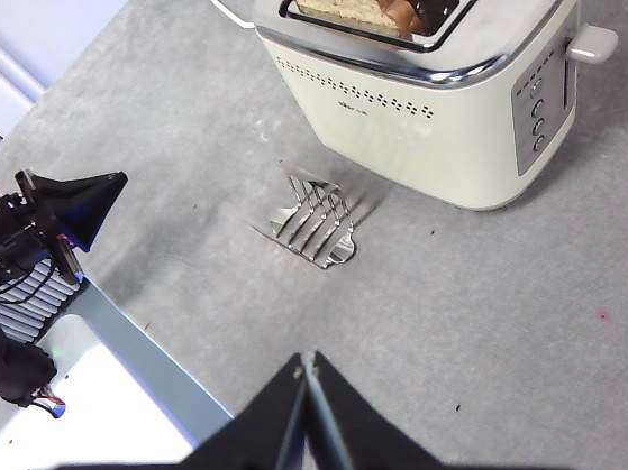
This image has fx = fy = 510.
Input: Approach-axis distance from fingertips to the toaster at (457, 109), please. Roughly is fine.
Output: 26 cm along the approach axis.
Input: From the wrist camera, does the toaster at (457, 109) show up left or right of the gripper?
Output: Right, no doubt.
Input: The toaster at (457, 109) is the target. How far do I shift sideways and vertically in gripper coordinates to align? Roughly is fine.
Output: The gripper should go 10 cm to the right and 5 cm up.
